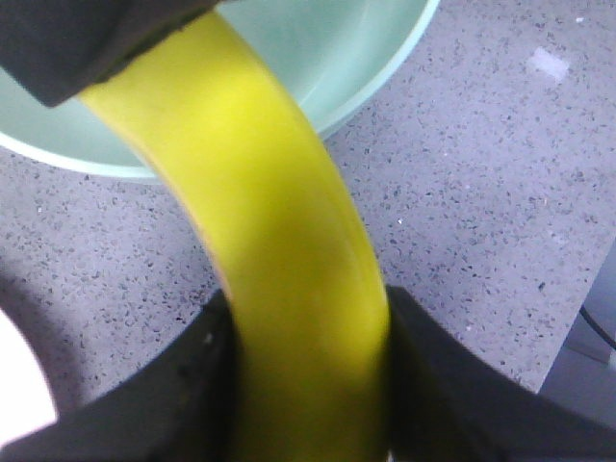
1. Tell me the distance between the camera and pixel [468, 296].
22.7 centimeters
2. Let me know the depth of pixel [34, 390].
19.7 centimeters
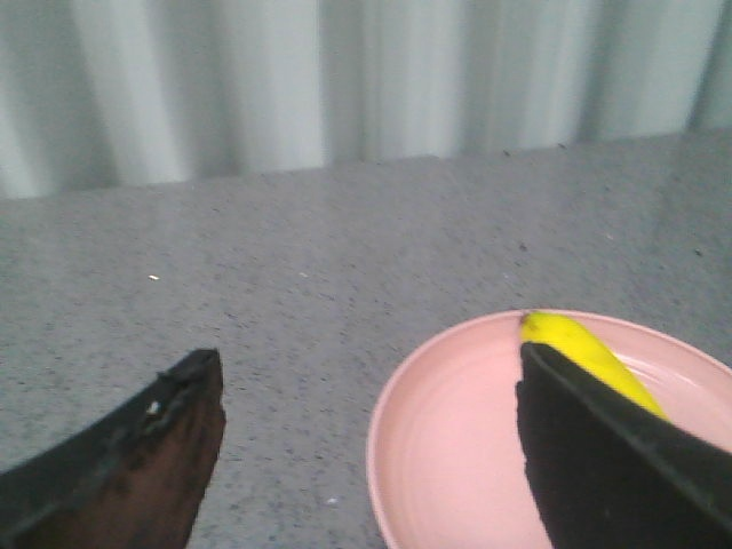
3. Tell me the distance between the camera and pixel [414, 199].
53.9 centimeters
4. Let me know the depth of pixel [549, 516].
10.0 centimeters
